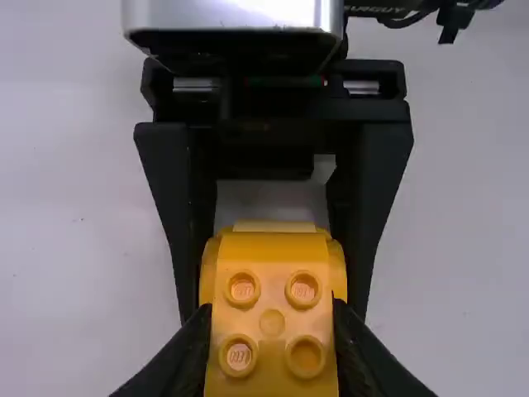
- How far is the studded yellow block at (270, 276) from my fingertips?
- ~1.5 centimetres.
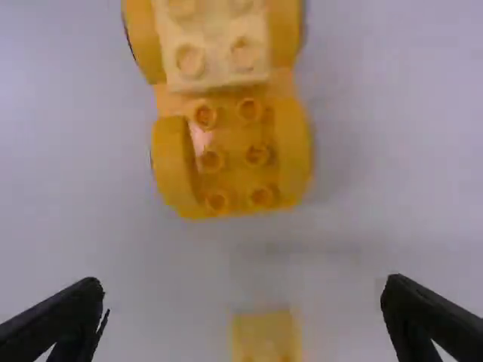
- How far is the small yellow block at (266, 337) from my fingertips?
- ~5.8 centimetres.
